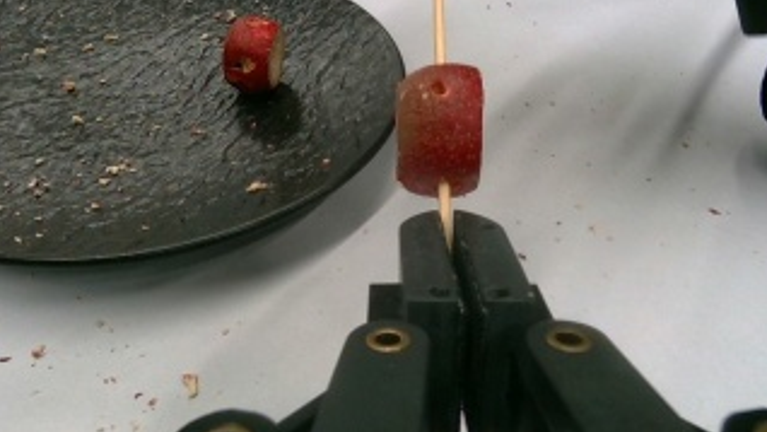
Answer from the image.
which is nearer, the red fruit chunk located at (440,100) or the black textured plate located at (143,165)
The red fruit chunk
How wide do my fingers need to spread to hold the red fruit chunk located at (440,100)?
1.6 cm
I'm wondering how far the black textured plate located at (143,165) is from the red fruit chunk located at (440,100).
13.8 cm
